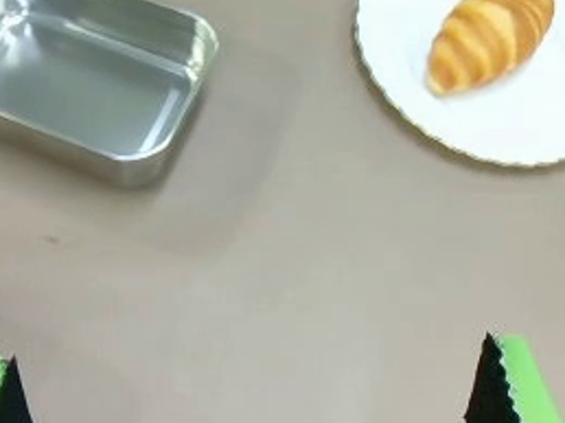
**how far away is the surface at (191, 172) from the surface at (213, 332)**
roughly 115 mm

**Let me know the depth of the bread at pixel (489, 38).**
roughly 576 mm

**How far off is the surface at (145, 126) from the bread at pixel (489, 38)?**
roughly 263 mm

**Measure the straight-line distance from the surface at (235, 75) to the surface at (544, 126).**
roughly 240 mm

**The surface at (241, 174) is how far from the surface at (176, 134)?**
roughly 67 mm

